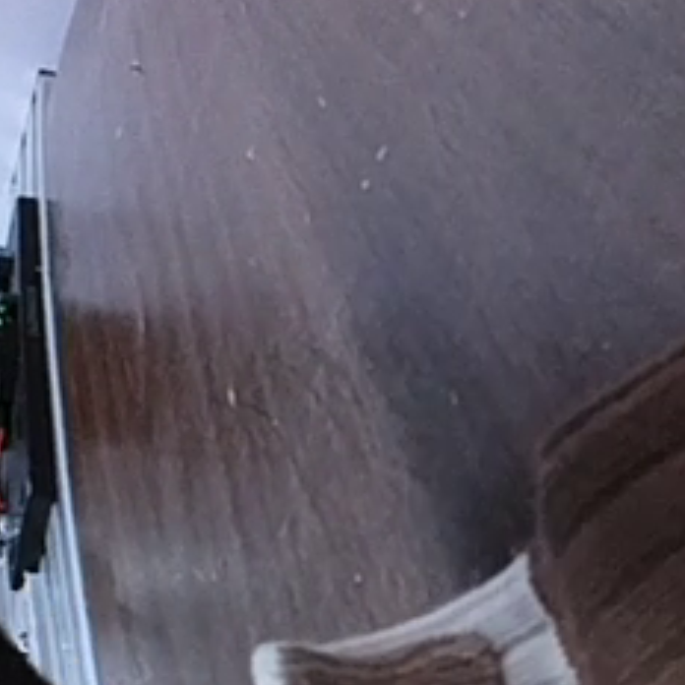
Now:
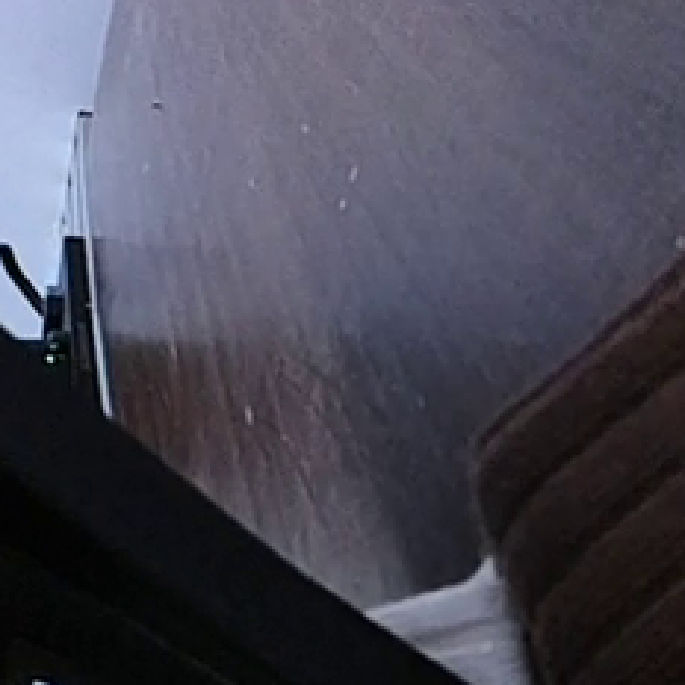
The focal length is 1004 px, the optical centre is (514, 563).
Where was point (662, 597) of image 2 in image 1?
out of view
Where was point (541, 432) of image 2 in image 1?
[625, 435]
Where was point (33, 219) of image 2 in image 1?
out of view
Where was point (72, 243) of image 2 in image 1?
[25, 203]
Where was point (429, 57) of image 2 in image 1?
[485, 41]
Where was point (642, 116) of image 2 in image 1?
out of view
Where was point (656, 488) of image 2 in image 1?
out of view
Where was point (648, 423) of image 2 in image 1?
out of view
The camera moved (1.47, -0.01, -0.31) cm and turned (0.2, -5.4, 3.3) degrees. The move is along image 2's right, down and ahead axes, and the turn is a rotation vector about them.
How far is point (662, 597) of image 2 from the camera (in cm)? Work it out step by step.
Match in image 1: out of view, so can't triangulate
Depth ≈ 7.9 cm
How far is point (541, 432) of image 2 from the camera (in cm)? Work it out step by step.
Match in image 1: (625, 435)
Lens distortion: small
Without the rotation = (625, 435) rotated by (-0.2, 5.4, -3.3) degrees = (714, 428)
Parallax in x = 714 − 541 = 173 px
Pixels from centre = 714 − 514 = 200 px
Depth = (focal length × move right − pixels from centre × move ahead) ÷ parallax = (1004 × 1.47 − 200 × (-0.31)) ÷ 173 = (1475.88 − (-62)) ÷ 173 = 1537.88 ÷ 173 = 8.9 cm
